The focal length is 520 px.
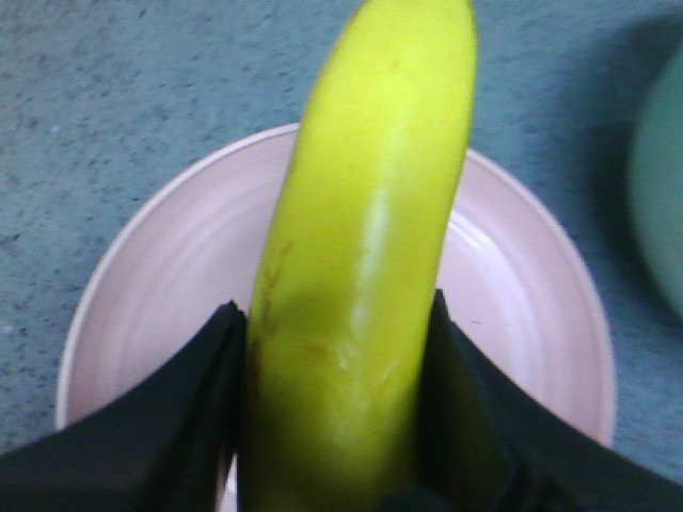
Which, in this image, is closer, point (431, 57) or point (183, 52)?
point (431, 57)

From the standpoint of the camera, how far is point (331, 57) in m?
0.11

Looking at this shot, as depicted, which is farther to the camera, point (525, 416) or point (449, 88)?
point (449, 88)

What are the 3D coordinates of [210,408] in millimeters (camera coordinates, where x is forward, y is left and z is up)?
(86, 22, -29)

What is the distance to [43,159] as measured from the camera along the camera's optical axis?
212 millimetres

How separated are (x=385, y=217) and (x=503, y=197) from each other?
0.13 metres

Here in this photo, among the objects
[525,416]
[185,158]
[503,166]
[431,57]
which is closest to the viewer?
[525,416]

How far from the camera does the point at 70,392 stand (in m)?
0.17

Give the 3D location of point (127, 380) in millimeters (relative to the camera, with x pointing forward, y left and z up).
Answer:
(185, 75, -52)

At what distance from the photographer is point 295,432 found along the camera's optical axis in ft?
0.31

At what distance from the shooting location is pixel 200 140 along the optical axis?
22.4cm

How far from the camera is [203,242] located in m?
0.20

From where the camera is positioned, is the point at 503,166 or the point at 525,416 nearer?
the point at 525,416

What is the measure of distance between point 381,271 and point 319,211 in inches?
0.63

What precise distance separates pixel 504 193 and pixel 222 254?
11.6cm

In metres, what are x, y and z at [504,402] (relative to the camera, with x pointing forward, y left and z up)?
(0.085, -0.026, -0.027)

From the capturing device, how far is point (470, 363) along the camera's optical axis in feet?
0.31

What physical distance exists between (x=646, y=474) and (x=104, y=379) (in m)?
0.17

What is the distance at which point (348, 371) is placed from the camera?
0.09m

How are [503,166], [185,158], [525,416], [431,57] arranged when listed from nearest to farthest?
[525,416] < [431,57] < [185,158] < [503,166]

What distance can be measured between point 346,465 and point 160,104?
183 mm

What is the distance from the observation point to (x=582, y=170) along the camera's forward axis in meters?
0.25

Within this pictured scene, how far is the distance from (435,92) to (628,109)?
0.674 ft
